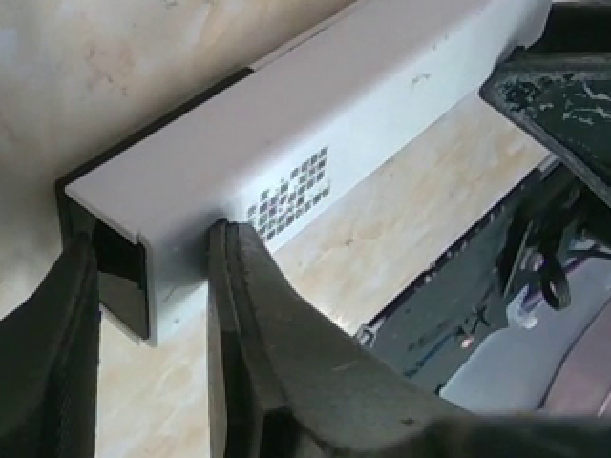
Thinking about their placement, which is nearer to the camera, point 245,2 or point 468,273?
point 245,2

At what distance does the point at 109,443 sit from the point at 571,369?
0.692m

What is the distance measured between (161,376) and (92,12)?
0.372 feet

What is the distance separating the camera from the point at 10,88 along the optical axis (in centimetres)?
12.3

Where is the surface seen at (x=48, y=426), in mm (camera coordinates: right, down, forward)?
(-23, 17, 72)

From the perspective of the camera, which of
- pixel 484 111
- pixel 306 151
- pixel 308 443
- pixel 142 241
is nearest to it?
pixel 308 443

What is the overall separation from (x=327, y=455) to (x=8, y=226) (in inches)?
3.53

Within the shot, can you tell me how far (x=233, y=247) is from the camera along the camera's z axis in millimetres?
142

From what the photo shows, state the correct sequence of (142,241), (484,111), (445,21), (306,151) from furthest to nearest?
(484,111) > (445,21) > (306,151) > (142,241)

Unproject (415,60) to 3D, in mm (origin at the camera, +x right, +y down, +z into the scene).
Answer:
(23, -36, 180)

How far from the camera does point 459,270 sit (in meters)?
0.392

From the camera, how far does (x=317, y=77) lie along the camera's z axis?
0.168 metres

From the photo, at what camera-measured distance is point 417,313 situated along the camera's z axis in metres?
0.373

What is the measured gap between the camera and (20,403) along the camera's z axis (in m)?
0.076

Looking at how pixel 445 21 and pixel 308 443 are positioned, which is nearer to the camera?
pixel 308 443

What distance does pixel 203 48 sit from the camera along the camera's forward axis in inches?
6.21

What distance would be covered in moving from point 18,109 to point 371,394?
0.073 m

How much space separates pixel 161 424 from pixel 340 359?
0.465ft

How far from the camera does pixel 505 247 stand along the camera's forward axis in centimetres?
43.7

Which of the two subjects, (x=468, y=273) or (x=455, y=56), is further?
(x=468, y=273)

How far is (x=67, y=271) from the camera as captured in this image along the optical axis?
0.122 meters

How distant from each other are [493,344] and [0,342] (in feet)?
1.548

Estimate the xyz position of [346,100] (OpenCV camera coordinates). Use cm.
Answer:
(0.8, -2.6, 16.5)
